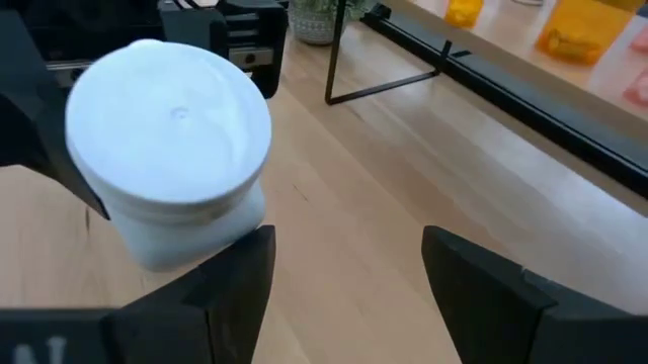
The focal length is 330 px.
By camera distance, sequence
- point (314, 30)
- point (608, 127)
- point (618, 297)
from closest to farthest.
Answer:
1. point (608, 127)
2. point (618, 297)
3. point (314, 30)

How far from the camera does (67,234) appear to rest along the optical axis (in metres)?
0.252

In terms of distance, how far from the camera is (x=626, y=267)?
0.910 feet

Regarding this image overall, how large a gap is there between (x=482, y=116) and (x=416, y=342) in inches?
12.34

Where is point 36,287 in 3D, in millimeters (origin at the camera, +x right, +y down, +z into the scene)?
(-193, 72, 222)

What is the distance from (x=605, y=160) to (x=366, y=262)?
31.1 centimetres

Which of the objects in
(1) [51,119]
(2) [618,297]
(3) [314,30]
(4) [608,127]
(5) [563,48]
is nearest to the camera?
(1) [51,119]

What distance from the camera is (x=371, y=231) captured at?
0.282 metres

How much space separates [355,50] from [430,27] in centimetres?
29.5

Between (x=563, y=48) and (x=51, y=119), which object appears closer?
(x=51, y=119)

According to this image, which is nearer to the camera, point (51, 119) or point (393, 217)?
point (51, 119)

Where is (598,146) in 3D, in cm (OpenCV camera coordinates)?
(31.2, -4.1, 36.9)

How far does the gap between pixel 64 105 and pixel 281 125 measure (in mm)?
256

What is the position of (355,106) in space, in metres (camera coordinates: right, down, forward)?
(0.043, -0.095, 0.415)

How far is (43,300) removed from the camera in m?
0.217

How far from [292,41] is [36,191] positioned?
39.3cm

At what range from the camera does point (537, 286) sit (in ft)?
0.214

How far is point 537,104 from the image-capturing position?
1.363 feet

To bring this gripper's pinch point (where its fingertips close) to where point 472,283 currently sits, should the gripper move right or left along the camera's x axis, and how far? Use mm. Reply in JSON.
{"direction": "right", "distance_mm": 25}

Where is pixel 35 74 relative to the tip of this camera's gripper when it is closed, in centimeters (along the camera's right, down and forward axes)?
(-11.6, -5.8, 1.2)

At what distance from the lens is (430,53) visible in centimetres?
51.3

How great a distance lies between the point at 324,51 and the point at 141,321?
1.725ft

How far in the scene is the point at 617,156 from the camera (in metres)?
0.360

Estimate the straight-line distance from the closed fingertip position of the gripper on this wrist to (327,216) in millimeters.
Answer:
180

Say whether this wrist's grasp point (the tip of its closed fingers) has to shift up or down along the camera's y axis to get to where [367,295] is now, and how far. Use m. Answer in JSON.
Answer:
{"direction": "down", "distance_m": 0.064}

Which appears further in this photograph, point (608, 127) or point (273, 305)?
point (273, 305)

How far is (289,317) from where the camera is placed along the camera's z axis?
224mm
